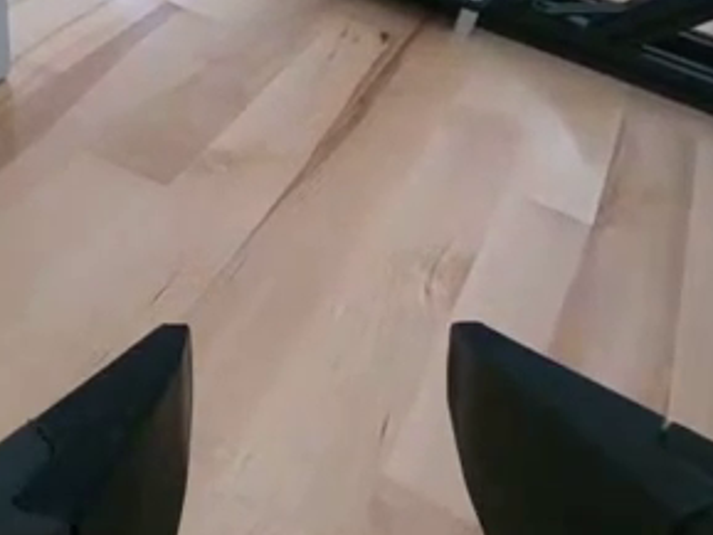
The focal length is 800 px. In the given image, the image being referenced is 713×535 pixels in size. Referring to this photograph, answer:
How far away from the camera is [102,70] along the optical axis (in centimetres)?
42.5

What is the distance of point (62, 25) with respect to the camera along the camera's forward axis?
446mm

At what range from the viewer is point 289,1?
0.533m

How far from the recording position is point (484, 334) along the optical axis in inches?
4.10

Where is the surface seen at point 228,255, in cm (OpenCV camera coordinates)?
(-5.7, -0.5, 34.7)

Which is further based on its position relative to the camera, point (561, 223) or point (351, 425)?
point (561, 223)

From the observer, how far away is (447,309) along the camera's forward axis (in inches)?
14.07

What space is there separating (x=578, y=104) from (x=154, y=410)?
0.484 m

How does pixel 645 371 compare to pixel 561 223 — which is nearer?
pixel 645 371

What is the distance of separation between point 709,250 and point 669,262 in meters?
0.032

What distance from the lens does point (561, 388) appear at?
0.281 feet

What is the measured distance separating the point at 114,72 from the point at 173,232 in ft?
0.431

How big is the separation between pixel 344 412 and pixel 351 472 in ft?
0.081

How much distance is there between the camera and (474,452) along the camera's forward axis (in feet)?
0.322

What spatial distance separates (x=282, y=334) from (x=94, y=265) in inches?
3.29

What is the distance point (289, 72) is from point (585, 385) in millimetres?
406

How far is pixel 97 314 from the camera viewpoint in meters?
0.305

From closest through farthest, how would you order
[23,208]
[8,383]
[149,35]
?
1. [8,383]
2. [23,208]
3. [149,35]

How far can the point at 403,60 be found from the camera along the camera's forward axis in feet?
1.671

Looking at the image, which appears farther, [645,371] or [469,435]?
[645,371]

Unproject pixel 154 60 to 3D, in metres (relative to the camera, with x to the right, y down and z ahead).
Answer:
(-0.116, -0.119, 0.443)

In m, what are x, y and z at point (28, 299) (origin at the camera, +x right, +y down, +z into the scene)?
(-0.130, 0.013, 0.302)

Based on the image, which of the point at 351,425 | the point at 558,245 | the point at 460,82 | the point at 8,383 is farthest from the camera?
the point at 460,82
